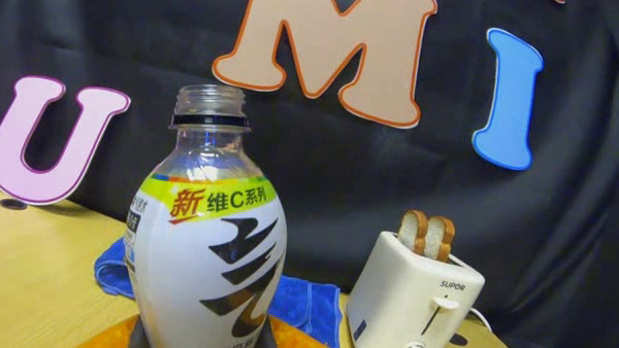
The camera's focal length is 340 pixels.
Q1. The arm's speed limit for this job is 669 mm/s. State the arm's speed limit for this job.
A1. 669 mm/s

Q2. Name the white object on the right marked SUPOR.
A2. A toaster

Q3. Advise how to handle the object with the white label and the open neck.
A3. Grip the bottle gently around its body and keep it upright, since it has no cap.

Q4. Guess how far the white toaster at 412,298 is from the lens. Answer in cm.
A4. About 34.5 centimeters

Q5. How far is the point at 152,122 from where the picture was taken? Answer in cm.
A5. About 52.8 centimeters

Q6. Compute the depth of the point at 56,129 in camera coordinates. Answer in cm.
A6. About 51.6 centimeters

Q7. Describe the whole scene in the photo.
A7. A clear plastic bottle with a white label and no cap stands in the foreground, with blue cloth behind it on a light wooden surface. To the right is a white toaster holding two slices of bread. Behind them is a black backdrop with large letters in pink, tan and blue.

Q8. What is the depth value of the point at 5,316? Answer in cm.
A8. About 17.1 centimeters

